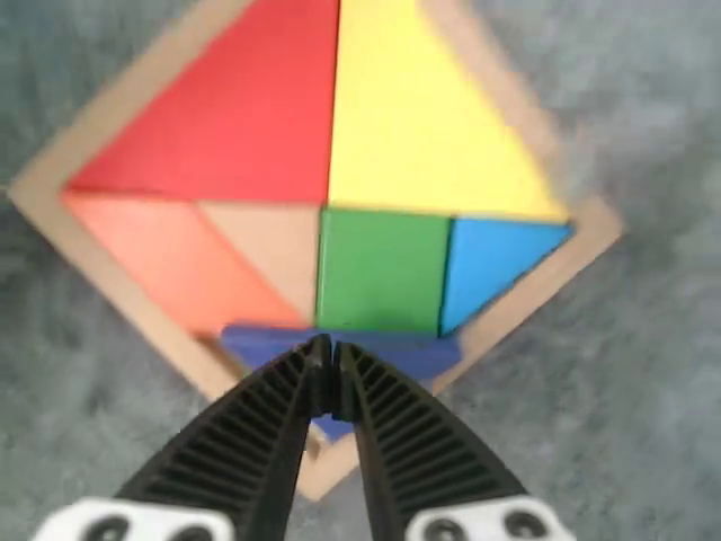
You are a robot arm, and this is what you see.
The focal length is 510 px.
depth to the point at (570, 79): 15 cm
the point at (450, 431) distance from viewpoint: 9 cm
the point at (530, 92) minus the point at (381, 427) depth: 5 cm
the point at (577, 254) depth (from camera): 15 cm
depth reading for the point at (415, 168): 14 cm
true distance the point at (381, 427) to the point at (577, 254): 9 cm
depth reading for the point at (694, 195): 16 cm
